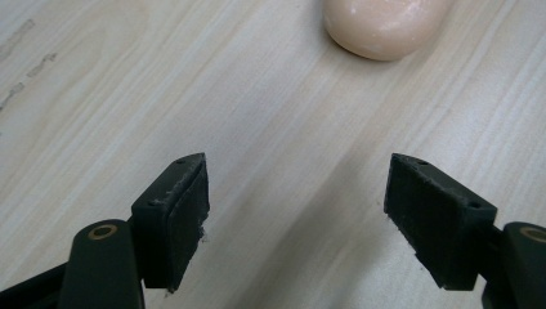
Checking: how far is the soap @ 383,26 from my camera right now in millimeters?

120

Range to the spot at 165,137 in millimeters?

140

Taking 100 mm as the threshold, is the spot at 446,40 beyond it from the camera? (yes/no)

yes

What depth does the camera see the spot at 332,166 at in millimeters?

132

Where along the depth axis is the spot at 517,174, counting from the camera in millimeters?

127

how far away is the spot at 224,50 from the camera in this shot
(Unit: millimeters)

148

What's the z-distance of the spot at 473,168 from the camera in millimeters?

129

